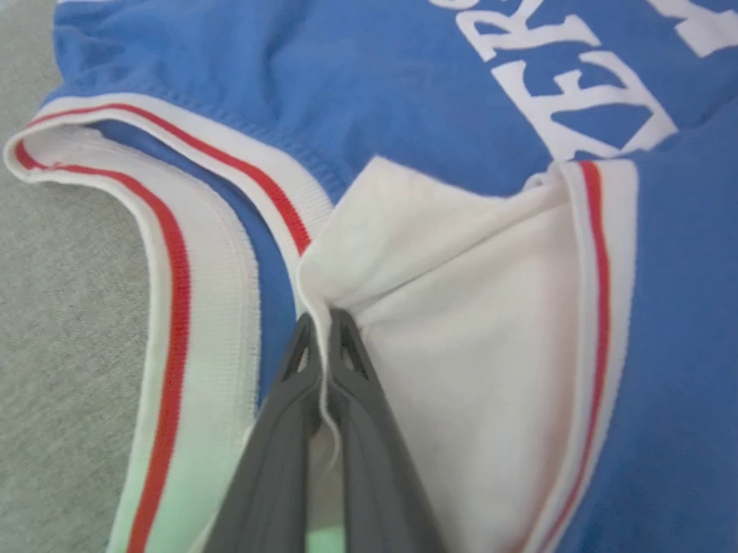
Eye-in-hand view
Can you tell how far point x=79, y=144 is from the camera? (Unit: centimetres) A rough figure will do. Approximately 12 centimetres.
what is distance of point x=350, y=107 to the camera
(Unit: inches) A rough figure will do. The depth is 5 inches.
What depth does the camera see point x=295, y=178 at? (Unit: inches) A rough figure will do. I'd say 4 inches.
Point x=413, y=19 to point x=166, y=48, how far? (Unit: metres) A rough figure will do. Somewhere around 0.09 metres.
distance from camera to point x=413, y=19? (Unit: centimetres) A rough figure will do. About 13 centimetres from the camera.
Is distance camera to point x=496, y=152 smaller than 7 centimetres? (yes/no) no
